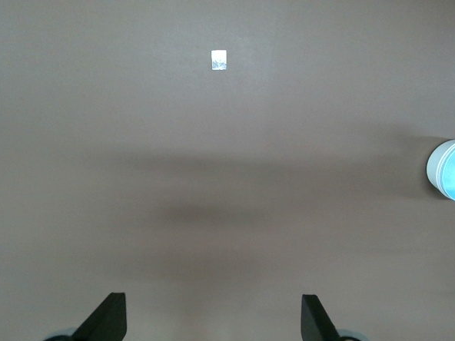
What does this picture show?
A mostly bare greyish-beige surface is shown with a small white tag, a white and pale blue round object at the right edge, and two dark gripper fingers at the bottom.
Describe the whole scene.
A plain greyish-beige surface fills most of the view, with soft shadows across its middle. A small white rectangular tag with faint markings lies near the top, and a rounded white object with a pale blue face is partly cut off at the right edge. Two black gripper fingers poke in from the bottom.
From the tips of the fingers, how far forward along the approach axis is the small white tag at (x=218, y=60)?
35.6 cm
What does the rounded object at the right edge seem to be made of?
It looks like it is made of plastic.
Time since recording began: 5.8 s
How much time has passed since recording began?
5.8 s
